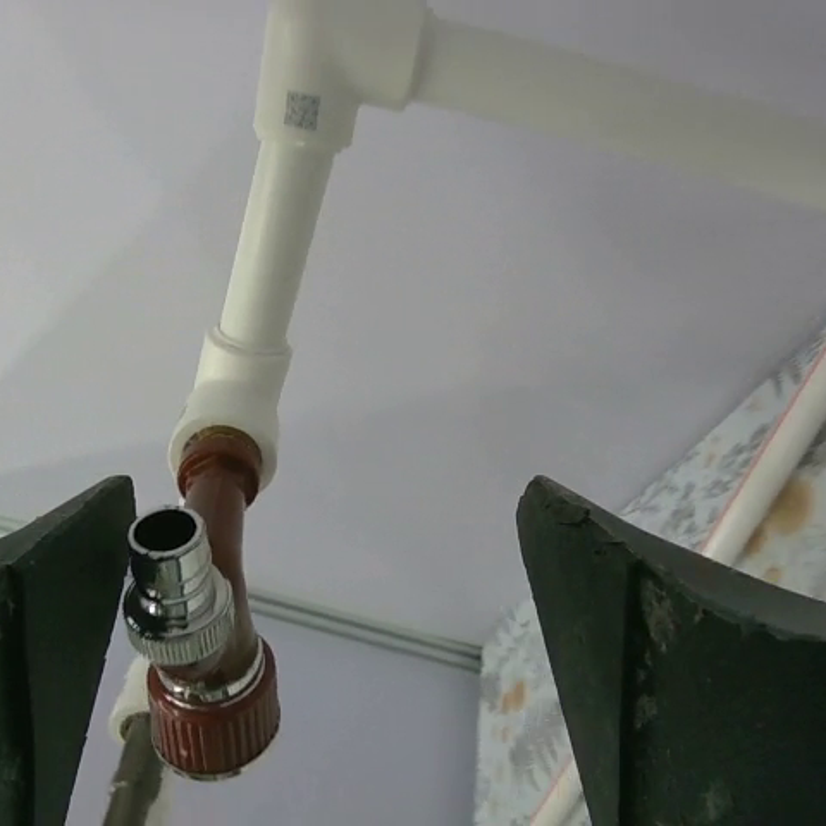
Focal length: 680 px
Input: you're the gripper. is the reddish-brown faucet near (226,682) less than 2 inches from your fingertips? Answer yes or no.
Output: No
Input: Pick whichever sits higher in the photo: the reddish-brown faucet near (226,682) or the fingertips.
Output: The fingertips
